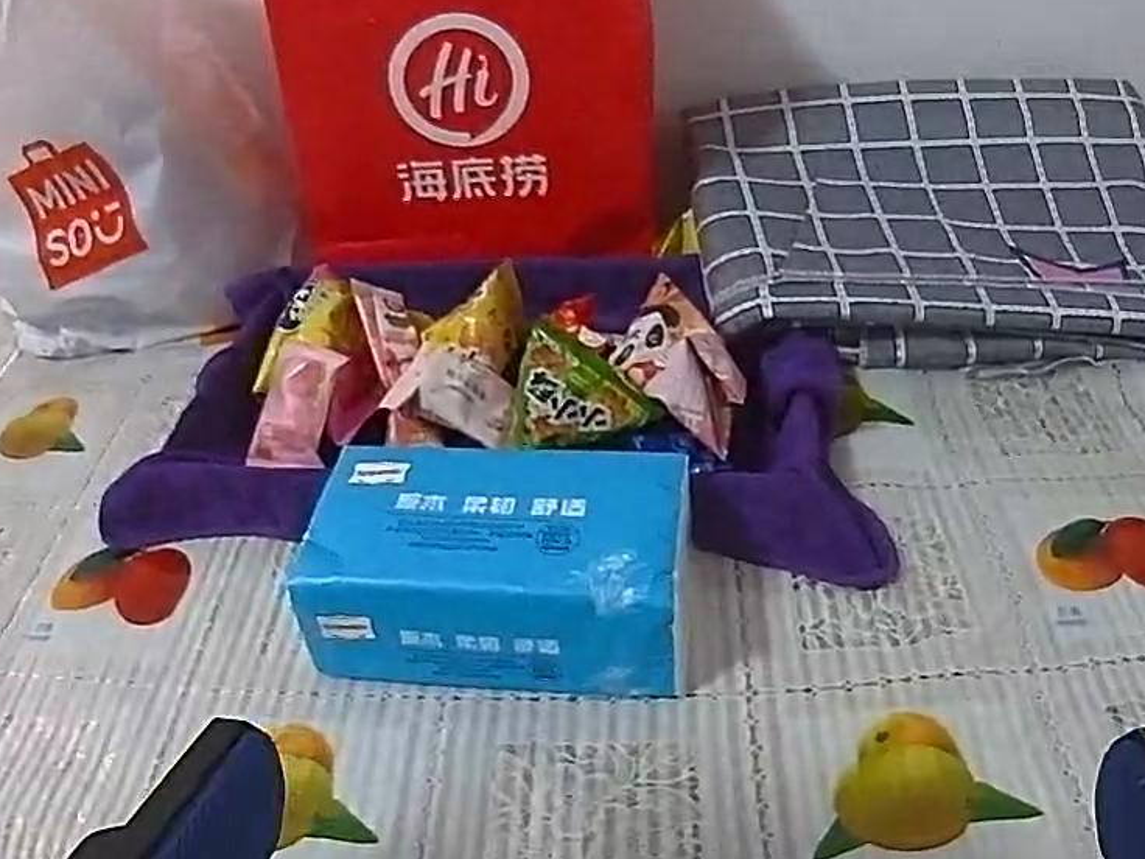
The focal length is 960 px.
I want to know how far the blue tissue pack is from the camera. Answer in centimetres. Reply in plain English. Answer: It's about 34.1 centimetres away.
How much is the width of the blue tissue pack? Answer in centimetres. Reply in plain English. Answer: 9.6 centimetres wide.
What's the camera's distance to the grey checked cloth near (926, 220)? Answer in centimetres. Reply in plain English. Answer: Approximately 56.9 centimetres.
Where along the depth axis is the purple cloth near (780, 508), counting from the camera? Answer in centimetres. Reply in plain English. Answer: The depth is 41.3 centimetres.
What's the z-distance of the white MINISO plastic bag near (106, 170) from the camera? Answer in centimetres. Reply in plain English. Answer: Looks like 48.8 centimetres.
